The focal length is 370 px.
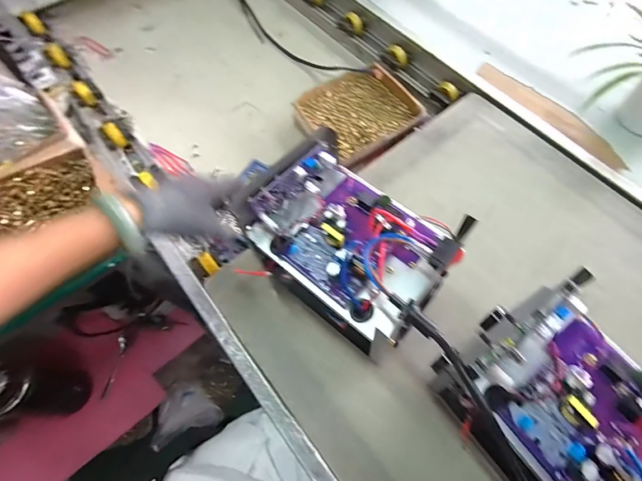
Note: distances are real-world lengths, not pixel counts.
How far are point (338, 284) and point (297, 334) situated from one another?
154mm

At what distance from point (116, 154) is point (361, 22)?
58.6 cm

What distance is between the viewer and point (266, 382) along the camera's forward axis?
487 millimetres

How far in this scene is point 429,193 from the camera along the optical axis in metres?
0.583

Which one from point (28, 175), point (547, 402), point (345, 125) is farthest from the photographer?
point (345, 125)

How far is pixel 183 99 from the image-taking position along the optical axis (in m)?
0.853

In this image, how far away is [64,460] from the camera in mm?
879

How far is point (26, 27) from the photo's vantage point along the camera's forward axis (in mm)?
901

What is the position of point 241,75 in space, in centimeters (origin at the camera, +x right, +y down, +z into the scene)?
(-18.0, -38.1, 87.0)

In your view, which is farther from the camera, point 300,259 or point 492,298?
point 492,298

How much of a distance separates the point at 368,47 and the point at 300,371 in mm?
699

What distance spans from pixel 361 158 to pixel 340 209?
295mm

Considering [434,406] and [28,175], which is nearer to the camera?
[434,406]

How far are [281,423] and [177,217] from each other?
0.892ft

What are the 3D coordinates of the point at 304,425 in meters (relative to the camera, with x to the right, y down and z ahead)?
(-0.020, 0.236, 0.474)

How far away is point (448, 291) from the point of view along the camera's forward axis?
0.497 metres

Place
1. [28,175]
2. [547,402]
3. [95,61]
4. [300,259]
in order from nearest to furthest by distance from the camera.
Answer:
1. [547,402]
2. [300,259]
3. [28,175]
4. [95,61]

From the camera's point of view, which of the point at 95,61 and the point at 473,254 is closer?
the point at 473,254

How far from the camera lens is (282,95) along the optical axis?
0.829m

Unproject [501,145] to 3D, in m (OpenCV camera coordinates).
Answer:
(0.308, -0.161, 0.601)

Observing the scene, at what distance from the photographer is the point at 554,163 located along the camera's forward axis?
1.917ft

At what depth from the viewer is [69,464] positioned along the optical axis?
2.882ft

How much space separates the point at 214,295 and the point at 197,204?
173 mm
